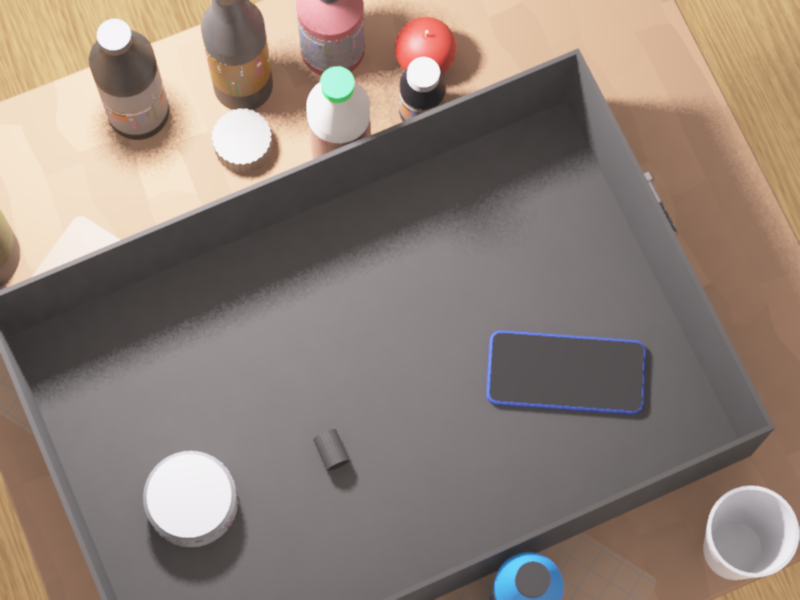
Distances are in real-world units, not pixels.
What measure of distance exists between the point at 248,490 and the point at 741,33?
4.433 feet

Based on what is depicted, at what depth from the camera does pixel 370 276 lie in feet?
6.192

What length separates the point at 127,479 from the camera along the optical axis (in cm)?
182.9

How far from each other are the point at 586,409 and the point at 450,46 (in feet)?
1.246

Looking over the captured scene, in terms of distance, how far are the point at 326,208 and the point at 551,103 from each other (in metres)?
0.246

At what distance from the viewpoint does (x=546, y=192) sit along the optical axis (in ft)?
6.277

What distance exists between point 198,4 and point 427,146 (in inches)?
42.49

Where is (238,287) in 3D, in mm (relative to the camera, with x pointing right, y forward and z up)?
(-156, 1883, 12)

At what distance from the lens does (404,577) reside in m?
1.804

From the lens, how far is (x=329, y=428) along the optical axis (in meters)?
1.844

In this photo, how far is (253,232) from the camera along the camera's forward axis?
1.897 metres

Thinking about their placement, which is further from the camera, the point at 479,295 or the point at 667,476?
the point at 479,295

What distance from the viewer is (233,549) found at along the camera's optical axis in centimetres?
181.1

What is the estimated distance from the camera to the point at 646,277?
74.37 inches

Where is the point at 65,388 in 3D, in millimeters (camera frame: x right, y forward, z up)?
(-318, 1853, -84)

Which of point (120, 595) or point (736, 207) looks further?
point (736, 207)
